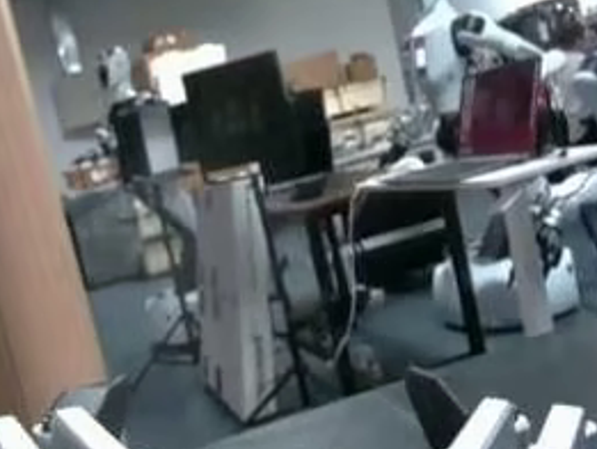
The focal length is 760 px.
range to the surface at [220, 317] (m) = 2.83
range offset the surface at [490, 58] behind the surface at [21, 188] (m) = 1.42
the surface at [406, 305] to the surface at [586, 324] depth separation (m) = 3.03
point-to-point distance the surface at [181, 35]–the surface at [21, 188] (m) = 5.81
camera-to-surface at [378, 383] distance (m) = 2.79
